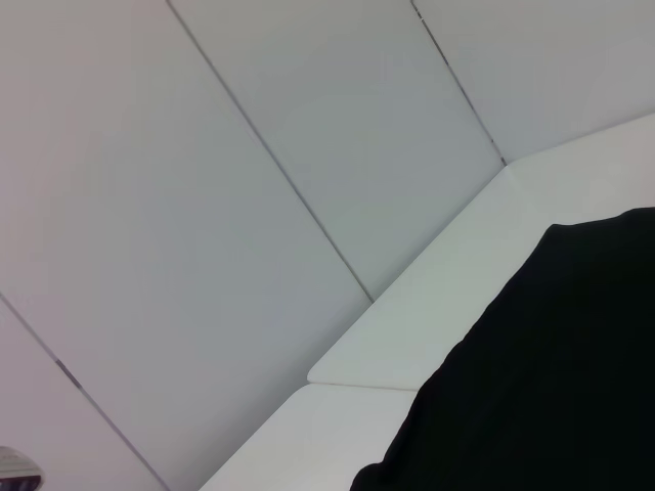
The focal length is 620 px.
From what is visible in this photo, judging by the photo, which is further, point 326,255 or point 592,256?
point 326,255

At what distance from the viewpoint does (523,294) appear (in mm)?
688

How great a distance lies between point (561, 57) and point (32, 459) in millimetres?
910

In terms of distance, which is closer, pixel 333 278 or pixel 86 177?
pixel 86 177

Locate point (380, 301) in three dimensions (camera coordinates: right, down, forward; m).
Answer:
(0.071, 0.080, 0.933)

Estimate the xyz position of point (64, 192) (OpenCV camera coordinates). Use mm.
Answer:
(-326, -67, 761)

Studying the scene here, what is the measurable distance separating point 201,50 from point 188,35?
2.4 centimetres

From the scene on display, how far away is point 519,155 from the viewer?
111.6cm

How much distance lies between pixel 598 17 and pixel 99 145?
70.1 cm

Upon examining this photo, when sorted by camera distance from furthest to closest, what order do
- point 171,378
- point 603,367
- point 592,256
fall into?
point 171,378, point 592,256, point 603,367

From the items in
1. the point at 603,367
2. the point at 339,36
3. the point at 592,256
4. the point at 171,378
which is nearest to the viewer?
the point at 603,367

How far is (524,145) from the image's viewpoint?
3.589ft

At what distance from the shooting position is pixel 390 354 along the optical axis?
757 mm

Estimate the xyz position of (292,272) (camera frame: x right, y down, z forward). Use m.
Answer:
(-0.060, 0.036, 0.907)

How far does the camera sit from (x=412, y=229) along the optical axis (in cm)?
102.4

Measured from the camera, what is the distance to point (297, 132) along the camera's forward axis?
0.920 metres

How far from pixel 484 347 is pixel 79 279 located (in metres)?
0.489

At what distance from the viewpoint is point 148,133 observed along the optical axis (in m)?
0.810

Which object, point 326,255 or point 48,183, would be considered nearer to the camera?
point 48,183

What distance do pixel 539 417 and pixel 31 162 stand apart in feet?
2.044

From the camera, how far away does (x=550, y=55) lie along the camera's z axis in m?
0.963

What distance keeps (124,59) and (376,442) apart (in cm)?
56.0

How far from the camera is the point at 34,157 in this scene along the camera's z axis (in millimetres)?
744
